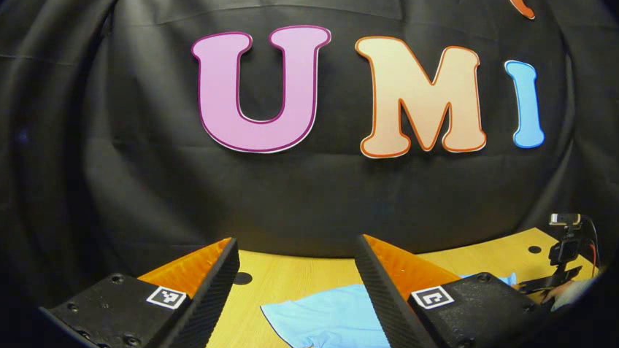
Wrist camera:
- Estimate depth: pixel (208, 39). Measure in inches.
= 16.8
- Which is nearest the camera out of pixel (391, 290) and pixel (488, 87)?
= pixel (391, 290)
- Does pixel (485, 95) lie beyond 8 inches of the camera? Return a boolean.
= true
- Checking: how far is pixel (194, 124) from my camera right now in inches?
= 18.7
- How distant is pixel (488, 87) from pixel (391, 290) in inches?
= 24.0
- From the camera, how far is pixel (382, 68) in inches?
= 16.8
